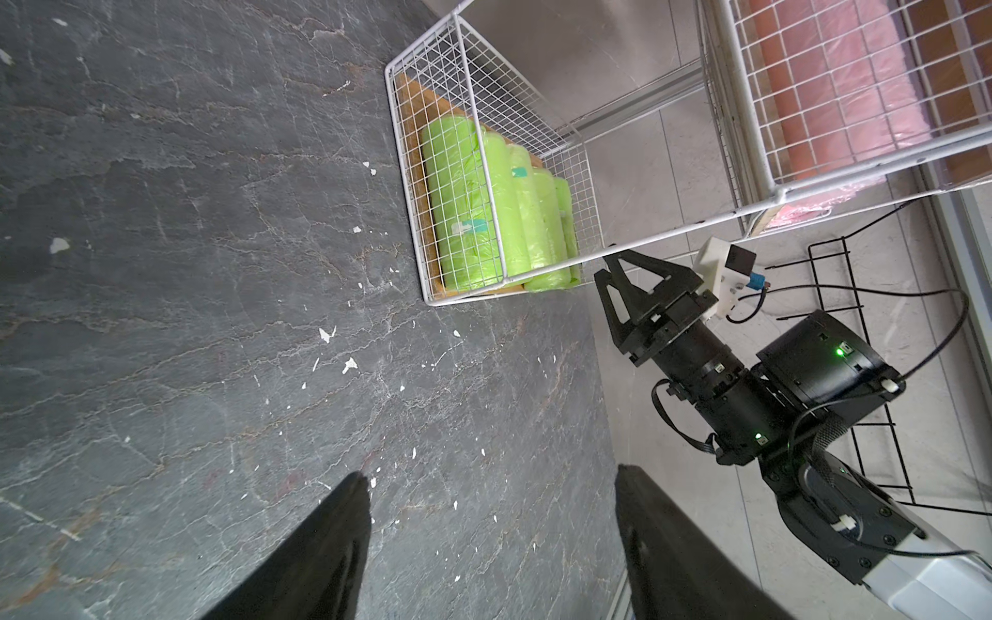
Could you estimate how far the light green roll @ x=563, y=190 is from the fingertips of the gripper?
~42.6 cm

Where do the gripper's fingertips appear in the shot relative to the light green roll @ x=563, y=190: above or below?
below

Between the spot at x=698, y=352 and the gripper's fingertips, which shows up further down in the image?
the gripper's fingertips

